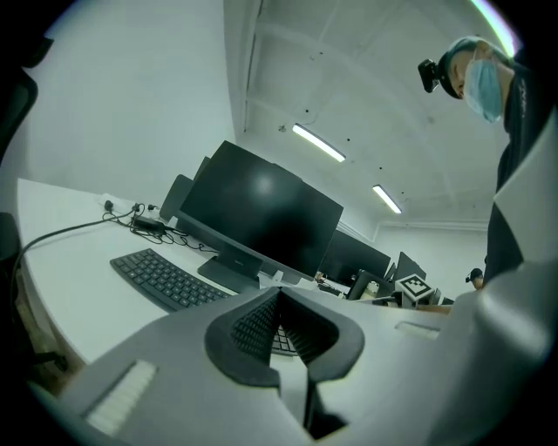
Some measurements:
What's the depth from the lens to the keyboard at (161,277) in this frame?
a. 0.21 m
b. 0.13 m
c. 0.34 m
a.
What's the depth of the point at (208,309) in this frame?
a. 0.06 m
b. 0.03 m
a.
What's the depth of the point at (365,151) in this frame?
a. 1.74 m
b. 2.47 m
b.
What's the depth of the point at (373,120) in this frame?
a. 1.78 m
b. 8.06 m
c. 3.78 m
a.
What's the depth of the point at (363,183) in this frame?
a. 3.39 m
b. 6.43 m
a.
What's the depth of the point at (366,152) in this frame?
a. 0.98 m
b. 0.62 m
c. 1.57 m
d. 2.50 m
d.
